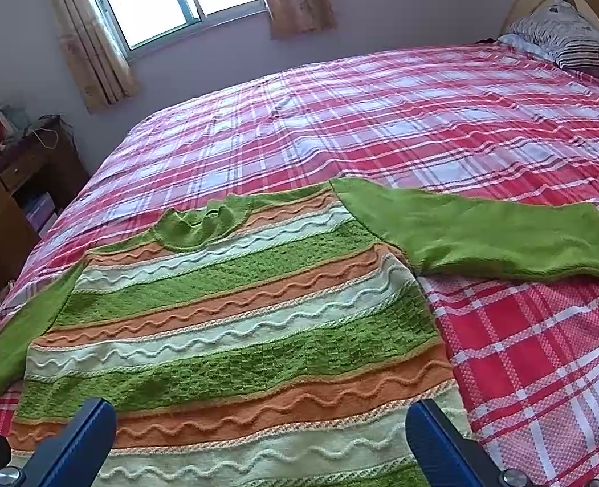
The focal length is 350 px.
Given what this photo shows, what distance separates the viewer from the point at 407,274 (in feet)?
0.874

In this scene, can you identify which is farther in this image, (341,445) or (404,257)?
(404,257)

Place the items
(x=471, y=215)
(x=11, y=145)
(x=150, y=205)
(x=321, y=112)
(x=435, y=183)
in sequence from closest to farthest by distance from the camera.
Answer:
(x=471, y=215)
(x=435, y=183)
(x=150, y=205)
(x=321, y=112)
(x=11, y=145)

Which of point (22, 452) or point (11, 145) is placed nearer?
point (22, 452)

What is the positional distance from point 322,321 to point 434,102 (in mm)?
564

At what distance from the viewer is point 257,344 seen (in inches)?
10.41

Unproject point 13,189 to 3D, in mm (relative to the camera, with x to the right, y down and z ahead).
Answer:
(-1459, -359, 1371)

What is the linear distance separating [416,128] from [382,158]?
124 millimetres

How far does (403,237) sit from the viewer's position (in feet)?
1.041

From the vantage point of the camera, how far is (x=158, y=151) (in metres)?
0.805

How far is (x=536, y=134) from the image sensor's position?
1.494 ft

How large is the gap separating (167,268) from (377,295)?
0.780ft

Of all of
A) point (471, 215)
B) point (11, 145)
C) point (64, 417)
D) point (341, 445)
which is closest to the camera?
point (341, 445)

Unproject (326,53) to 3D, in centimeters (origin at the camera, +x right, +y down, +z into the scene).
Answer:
(19.2, -116.5, 192.3)

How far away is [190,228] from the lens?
44.0 cm

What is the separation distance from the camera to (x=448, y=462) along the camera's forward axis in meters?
0.078

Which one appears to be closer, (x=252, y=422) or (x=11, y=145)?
(x=252, y=422)

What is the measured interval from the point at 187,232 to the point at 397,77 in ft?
2.405

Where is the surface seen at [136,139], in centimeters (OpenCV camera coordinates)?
(-50.9, -35.1, 101.3)

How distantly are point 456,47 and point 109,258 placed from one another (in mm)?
1459

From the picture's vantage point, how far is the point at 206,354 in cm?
26.4

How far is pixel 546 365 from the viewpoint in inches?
7.56

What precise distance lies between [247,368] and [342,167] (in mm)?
311
